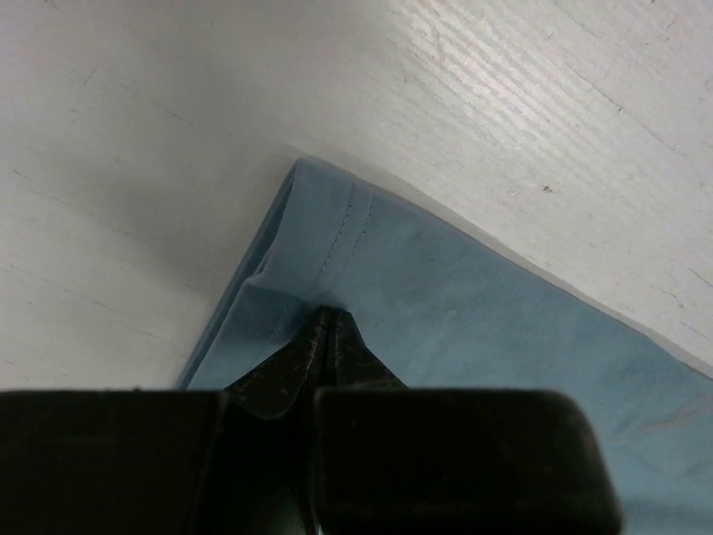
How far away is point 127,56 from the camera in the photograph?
0.380 feet

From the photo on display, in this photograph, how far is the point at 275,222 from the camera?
138 millimetres

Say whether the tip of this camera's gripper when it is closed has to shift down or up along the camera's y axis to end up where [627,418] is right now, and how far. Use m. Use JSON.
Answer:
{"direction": "down", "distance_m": 0.043}

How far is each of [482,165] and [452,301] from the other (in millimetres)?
47

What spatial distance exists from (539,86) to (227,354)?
0.442 feet

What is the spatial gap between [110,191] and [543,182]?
13.4 cm

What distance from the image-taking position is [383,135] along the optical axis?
127 mm

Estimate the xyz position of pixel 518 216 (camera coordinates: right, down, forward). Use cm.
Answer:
(5.5, -1.8, 14.1)

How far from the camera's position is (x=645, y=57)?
0.389ft

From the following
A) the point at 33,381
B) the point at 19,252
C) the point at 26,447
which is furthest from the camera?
the point at 33,381

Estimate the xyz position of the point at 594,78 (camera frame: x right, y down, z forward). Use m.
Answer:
(0.069, -0.054, 0.121)

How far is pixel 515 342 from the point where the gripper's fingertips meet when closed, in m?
0.07

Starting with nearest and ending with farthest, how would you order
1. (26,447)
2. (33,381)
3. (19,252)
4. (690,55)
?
(26,447)
(690,55)
(19,252)
(33,381)

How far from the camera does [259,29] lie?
11.4 centimetres

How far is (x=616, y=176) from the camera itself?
5.31 inches

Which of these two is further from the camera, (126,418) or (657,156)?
(657,156)

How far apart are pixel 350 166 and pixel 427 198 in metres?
0.03

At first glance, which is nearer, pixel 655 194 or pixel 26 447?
pixel 26 447

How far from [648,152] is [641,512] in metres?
0.18

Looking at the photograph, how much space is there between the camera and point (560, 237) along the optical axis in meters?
0.14

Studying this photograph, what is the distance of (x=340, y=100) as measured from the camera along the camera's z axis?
0.12m

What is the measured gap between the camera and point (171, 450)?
0.105 feet

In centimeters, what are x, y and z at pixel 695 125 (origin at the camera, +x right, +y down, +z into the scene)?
(10.3, -4.3, 12.8)

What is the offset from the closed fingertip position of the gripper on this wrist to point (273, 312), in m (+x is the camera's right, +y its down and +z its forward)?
(-0.021, -0.002, 0.003)

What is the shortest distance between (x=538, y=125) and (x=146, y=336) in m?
0.15

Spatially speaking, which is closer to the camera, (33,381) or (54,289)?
(54,289)

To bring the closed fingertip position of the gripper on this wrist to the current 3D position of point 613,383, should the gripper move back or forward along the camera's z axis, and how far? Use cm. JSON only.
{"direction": "forward", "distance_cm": 2.0}
